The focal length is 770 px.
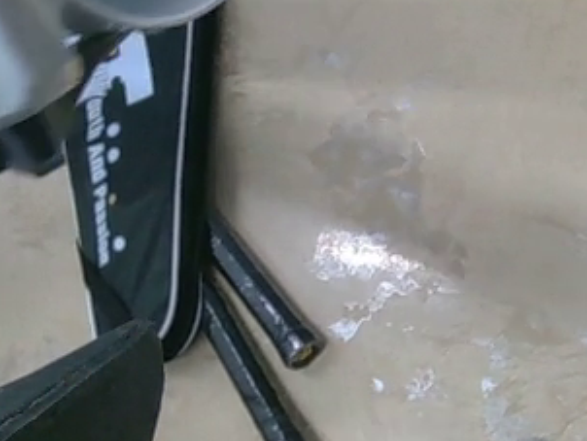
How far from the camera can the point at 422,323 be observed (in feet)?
1.67

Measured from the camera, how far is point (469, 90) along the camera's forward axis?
0.54 m

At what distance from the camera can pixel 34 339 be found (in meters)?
0.69

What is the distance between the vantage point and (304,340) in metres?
0.53

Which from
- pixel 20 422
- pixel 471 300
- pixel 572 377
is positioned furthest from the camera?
pixel 471 300

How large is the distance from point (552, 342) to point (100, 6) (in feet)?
1.19

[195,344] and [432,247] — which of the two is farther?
[195,344]

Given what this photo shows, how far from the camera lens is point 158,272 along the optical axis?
583 mm

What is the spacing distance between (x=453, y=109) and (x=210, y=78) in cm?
21.1

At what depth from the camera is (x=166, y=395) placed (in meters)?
0.60

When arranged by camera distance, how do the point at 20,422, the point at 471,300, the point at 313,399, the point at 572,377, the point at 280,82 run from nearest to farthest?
the point at 20,422 < the point at 572,377 < the point at 471,300 < the point at 313,399 < the point at 280,82

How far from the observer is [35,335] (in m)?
0.70

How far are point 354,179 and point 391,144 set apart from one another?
0.04 metres

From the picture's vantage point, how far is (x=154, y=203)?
0.60 meters

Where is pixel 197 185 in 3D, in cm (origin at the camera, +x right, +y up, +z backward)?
(-7.2, 2.6, -59.9)

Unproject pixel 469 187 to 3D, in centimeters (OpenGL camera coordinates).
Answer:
(12.1, 2.3, -51.7)

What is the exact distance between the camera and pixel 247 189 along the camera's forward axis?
61.6 centimetres

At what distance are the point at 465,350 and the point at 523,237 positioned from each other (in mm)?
83

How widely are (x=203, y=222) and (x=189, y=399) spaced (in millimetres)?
135

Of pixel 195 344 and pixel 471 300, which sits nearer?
pixel 471 300

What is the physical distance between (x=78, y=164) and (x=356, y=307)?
0.28 m

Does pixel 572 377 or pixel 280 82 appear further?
pixel 280 82

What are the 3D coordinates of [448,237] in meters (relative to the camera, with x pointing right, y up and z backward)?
(0.106, -0.012, -0.515)
